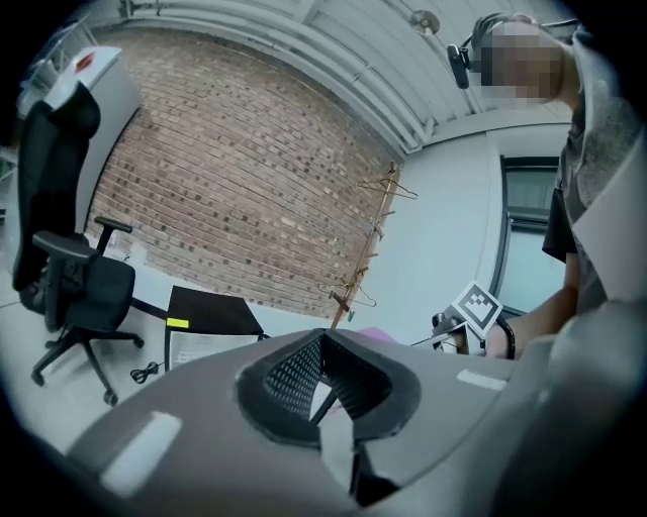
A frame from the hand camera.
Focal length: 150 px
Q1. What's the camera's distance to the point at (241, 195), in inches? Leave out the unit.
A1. 38.9

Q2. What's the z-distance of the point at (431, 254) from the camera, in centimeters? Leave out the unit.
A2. 113.2

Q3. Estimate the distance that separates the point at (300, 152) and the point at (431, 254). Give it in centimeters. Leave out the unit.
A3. 138.2

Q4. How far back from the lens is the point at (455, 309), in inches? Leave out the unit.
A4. 6.6

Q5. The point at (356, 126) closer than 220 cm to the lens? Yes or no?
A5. Yes

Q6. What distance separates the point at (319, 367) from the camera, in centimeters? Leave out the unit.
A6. 9.7

